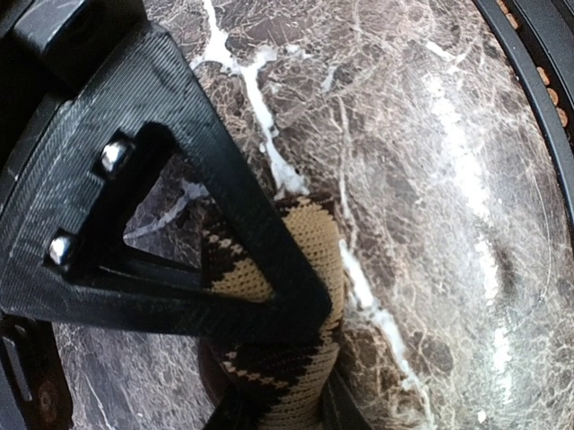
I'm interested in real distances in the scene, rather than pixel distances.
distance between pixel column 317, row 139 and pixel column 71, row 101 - 80 millimetres
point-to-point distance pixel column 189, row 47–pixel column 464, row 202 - 137 millimetres
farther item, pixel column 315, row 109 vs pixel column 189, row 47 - pixel column 189, row 47
